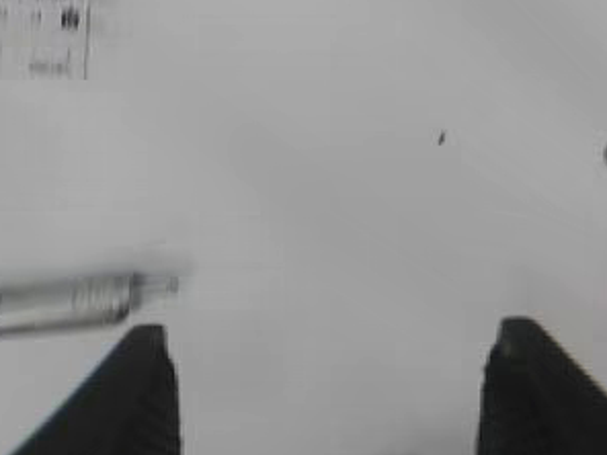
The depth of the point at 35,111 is 12.3 in.
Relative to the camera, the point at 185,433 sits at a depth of 13.1 in.
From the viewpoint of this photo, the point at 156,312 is 12.7 in away.
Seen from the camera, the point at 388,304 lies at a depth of 12.3 in.
